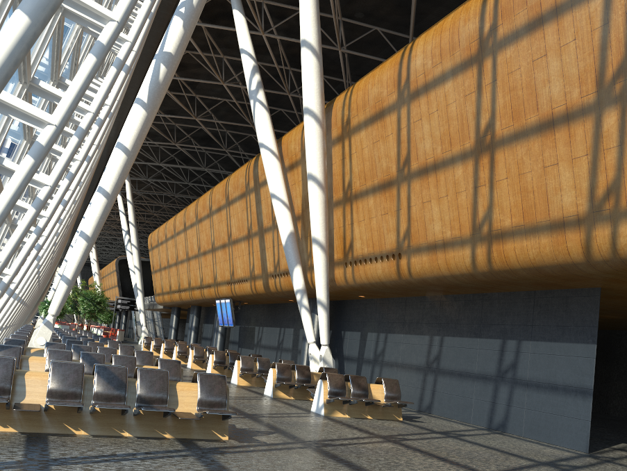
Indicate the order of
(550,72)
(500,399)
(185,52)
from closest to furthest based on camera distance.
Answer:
(550,72), (500,399), (185,52)

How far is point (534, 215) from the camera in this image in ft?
34.2

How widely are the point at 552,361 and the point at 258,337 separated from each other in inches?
691

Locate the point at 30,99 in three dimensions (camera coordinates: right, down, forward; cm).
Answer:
(-385, -183, 850)

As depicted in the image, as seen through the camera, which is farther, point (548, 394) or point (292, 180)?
point (292, 180)

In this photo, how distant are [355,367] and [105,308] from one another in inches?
1240

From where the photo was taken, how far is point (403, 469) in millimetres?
7391

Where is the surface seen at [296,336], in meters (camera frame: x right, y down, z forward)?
(-0.68, 3.98, 23.85)

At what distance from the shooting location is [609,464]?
9.75 m

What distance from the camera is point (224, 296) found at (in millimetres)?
27910

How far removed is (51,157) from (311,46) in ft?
23.4

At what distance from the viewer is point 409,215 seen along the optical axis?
13.8 metres

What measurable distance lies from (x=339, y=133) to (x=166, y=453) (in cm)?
1126

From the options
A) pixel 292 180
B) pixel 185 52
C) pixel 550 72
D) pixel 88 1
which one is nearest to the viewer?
pixel 88 1

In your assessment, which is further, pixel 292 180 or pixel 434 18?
pixel 434 18

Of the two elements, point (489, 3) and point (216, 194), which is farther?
point (216, 194)

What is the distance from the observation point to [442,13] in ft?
102

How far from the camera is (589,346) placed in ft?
36.9

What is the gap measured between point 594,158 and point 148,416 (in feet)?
24.2

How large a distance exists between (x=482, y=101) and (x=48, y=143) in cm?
827

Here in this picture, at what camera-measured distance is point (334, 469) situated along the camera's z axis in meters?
6.89

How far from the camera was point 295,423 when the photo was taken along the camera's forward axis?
34.7 feet

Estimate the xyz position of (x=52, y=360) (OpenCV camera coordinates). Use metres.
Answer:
(-3.39, 1.62, 7.76)
